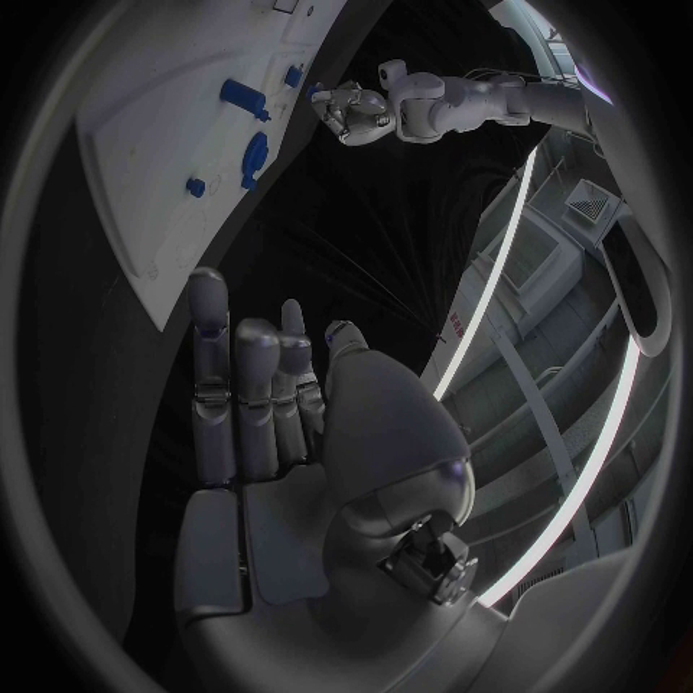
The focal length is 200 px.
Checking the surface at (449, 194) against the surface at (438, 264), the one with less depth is the surface at (449, 194).
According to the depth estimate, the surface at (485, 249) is 2128mm from the camera.
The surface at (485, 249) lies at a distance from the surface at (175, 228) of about 3092mm.
